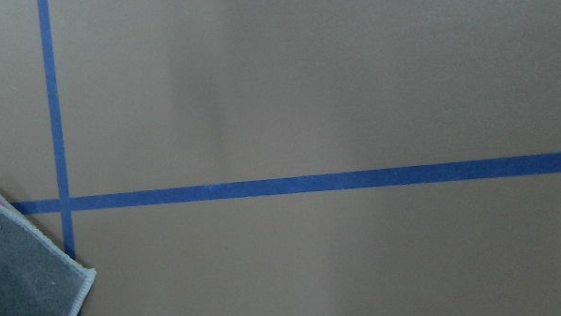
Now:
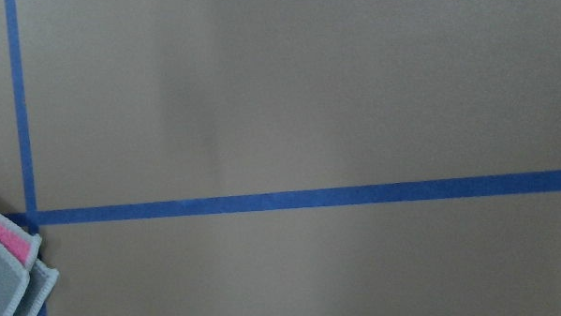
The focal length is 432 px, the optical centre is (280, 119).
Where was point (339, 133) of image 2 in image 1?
[359, 119]
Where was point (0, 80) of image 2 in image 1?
[33, 73]
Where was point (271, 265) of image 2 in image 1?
[294, 246]
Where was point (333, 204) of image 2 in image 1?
[354, 187]
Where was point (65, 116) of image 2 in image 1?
[95, 107]
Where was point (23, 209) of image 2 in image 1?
[56, 196]
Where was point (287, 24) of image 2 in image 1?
[309, 16]
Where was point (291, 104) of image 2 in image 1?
[313, 92]
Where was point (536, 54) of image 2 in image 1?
[550, 41]
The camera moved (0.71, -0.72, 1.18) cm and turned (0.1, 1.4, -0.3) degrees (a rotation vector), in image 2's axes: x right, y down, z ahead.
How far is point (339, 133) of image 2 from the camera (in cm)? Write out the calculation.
Same point in image 1: (359, 119)
Lens distortion: small
Without the rotation = (359, 119) rotated by (-0.1, -1.4, 0.3) degrees = (348, 120)
Disparity in y = 120 - 133 = -13 px
Pixels from centre = 120 - 119 = 1 px
Depth = (focal length * move down - pixels from centre * move ahead) / disparity = (432 * (-0.72) - 1 * 1.18) / (-13) = (-311.04 - 1.18) / (-13) = -312.22 / (-13) = 24.0 cm
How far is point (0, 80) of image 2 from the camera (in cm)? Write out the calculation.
Same point in image 1: (33, 73)
Lens distortion: small
Without the rotation = (33, 73) rotated by (-0.1, -1.4, 0.3) degrees = (19, 72)
Disparity in x = 19 - 0 = 19 px
Pixels from centre = 19 - 280 = -261 px
Depth = (focal length * move right - pixels from centre * move ahead) / disparity = (432 * 0.71 - (-261) * 1.18) / 19 = (306.72 - (-307.98)) / 19 = 614.7 / 19 = 32.4 cm
